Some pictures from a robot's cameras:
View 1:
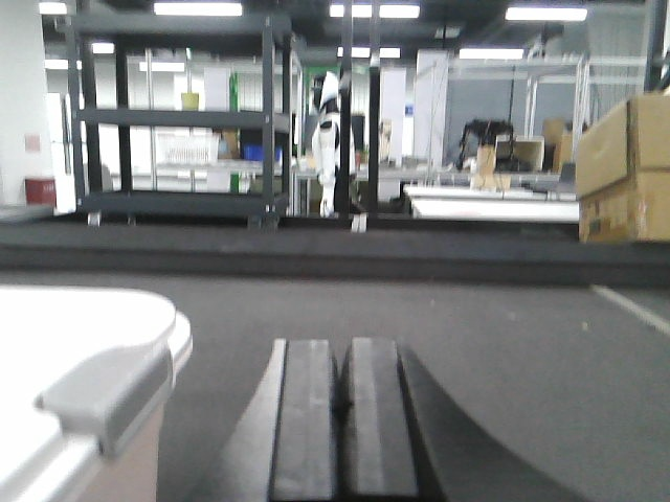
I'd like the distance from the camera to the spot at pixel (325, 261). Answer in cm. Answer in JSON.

{"value_cm": 97.5}

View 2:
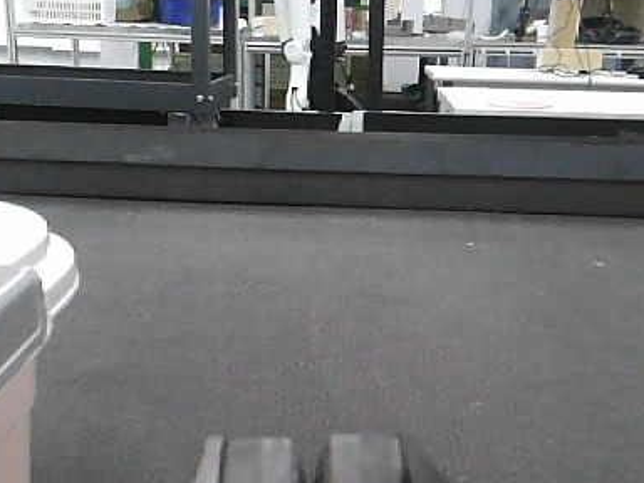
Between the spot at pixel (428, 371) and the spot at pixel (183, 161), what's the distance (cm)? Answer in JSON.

{"value_cm": 45.6}

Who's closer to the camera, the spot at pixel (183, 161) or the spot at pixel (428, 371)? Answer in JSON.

{"value": "spot at pixel (428, 371)"}

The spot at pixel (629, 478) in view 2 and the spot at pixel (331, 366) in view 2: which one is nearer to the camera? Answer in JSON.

{"value": "spot at pixel (629, 478) in view 2"}

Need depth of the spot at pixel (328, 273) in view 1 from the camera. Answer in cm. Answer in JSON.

{"value_cm": 97.4}

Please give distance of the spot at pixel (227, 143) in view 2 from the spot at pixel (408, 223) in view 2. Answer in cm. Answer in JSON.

{"value_cm": 21.8}

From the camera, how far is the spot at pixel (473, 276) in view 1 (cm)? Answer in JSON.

{"value_cm": 94.8}

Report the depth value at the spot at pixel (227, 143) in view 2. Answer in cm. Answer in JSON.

{"value_cm": 90.9}

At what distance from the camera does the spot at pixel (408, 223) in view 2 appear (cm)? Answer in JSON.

{"value_cm": 85.9}

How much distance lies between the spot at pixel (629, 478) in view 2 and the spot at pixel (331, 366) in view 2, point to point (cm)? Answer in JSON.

{"value_cm": 20.4}

